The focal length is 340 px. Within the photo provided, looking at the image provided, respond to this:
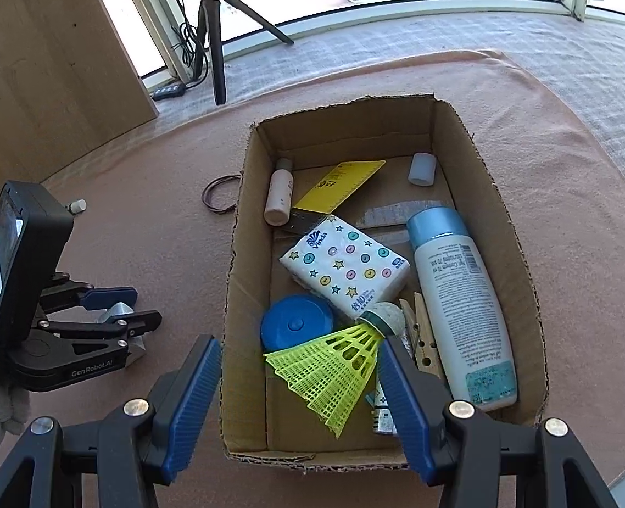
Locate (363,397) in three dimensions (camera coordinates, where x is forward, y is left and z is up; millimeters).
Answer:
(202, -33, -91)

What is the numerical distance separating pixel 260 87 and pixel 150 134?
176 mm

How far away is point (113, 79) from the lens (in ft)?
1.310

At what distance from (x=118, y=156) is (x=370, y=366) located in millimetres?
454

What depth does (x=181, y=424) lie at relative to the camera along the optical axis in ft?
0.240

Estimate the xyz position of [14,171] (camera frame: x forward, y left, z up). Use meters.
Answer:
(0.438, 0.557, 0.157)

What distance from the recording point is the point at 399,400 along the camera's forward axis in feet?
0.294

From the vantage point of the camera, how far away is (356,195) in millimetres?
286

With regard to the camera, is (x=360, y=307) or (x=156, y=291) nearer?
(x=360, y=307)

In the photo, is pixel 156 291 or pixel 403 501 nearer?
pixel 403 501

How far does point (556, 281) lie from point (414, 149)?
0.173 m

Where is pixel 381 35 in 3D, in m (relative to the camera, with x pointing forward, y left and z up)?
(0.474, -0.120, 0.363)

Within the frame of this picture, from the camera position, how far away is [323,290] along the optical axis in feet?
0.718

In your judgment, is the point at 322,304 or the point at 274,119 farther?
the point at 274,119

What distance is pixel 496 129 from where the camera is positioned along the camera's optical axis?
1.012ft

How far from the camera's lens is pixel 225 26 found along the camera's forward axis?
0.509 m

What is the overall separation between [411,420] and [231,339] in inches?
5.03

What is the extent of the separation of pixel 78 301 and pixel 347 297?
0.703ft

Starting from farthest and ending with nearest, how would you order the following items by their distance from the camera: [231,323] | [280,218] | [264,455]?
[280,218] → [231,323] → [264,455]

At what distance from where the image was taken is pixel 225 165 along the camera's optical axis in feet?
1.166

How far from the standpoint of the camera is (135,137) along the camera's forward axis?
451 mm

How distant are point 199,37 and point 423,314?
500 millimetres

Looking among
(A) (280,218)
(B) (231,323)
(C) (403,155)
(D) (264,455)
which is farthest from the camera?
(C) (403,155)
